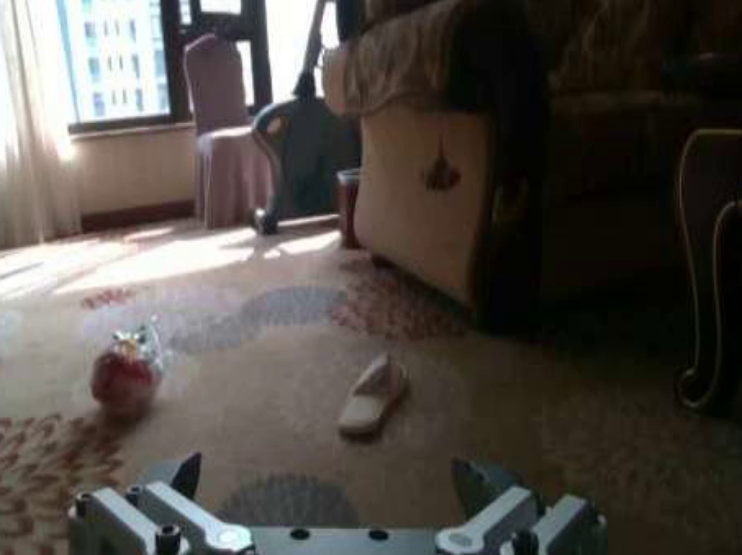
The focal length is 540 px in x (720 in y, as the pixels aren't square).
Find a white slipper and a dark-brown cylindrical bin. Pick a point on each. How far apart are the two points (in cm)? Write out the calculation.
White slipper: at (379, 388), depth ≈ 116.6 cm
Dark-brown cylindrical bin: at (349, 175), depth ≈ 236.9 cm
Difference across the image ≈ 54.8 cm
Depth difference = 236.9 - 116.6 = 120.3 cm
Straight-line distance = √(difference across the image² + depth difference²) = √(54.8² + 120.3²) = 132.2 cm
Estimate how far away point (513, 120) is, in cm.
134.1
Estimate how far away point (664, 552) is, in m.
0.729
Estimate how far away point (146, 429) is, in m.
1.161
